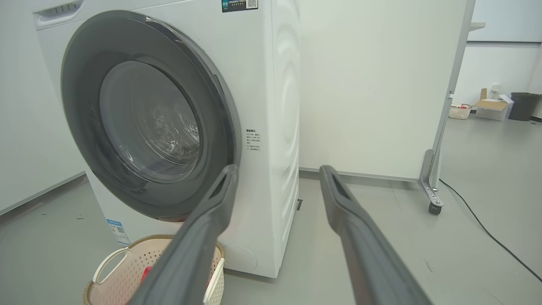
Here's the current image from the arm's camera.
Question: Which sits in front relative to the camera, point x=70, y=269 or the white washing machine at x=279, y=127?
Answer: The closer one is the white washing machine at x=279, y=127.

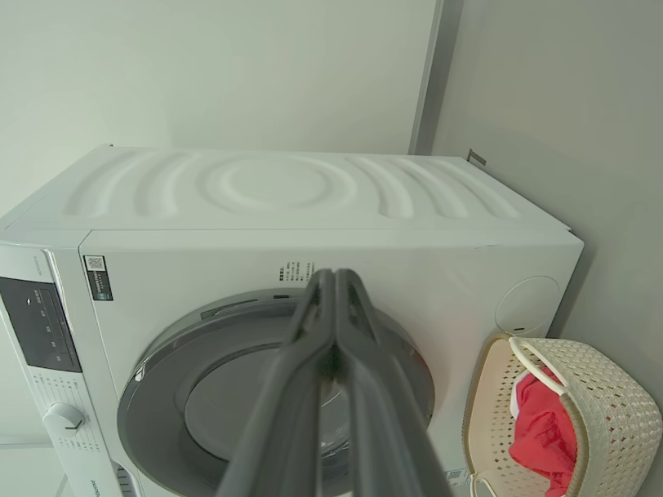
Question: Which sits in front relative to the camera, the basket at x=614, y=434 or point x=374, y=79?
Answer: The closer one is the basket at x=614, y=434.

